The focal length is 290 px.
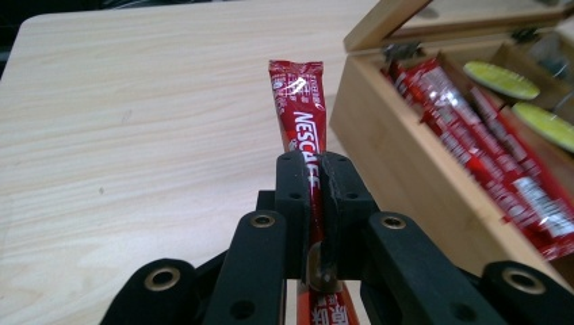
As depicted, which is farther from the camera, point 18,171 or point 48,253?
point 18,171

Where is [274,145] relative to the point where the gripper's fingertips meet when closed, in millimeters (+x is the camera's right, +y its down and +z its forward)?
(-21, -22, 145)

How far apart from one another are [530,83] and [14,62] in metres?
0.479

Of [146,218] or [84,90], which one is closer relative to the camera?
[146,218]

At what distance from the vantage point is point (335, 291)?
88mm

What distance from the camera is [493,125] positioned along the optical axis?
0.186 m

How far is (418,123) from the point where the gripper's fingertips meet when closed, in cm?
10.2

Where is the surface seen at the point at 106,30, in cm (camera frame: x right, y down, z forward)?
(-22.1, -16.2, 35.7)

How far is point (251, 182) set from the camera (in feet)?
0.763

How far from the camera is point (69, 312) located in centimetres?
16.7

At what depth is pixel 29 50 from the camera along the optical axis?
0.319m

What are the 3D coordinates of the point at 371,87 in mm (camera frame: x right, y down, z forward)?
(59, -52, 204)

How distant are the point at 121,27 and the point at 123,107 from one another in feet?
0.514

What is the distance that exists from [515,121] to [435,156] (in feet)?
0.251

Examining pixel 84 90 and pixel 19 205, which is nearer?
pixel 19 205

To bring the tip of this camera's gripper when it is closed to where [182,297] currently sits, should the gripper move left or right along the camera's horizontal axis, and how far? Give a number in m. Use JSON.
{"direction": "left", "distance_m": 0.029}

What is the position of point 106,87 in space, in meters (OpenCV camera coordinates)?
(-0.180, -0.075, 0.291)

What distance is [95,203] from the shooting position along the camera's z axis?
8.28 inches

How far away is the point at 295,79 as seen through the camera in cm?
13.1

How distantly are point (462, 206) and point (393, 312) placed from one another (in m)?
0.111

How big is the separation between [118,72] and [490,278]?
35.2cm

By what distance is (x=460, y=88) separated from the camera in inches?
8.44

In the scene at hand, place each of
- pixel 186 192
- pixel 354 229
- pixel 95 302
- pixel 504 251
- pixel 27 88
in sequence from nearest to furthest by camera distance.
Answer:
pixel 354 229
pixel 504 251
pixel 95 302
pixel 186 192
pixel 27 88

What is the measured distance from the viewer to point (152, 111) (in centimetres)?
27.4

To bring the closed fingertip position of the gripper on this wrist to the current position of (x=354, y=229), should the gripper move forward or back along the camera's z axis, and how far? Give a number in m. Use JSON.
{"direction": "back", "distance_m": 0.038}

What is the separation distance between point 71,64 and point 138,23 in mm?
103

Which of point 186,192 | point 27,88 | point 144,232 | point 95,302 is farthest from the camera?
point 27,88
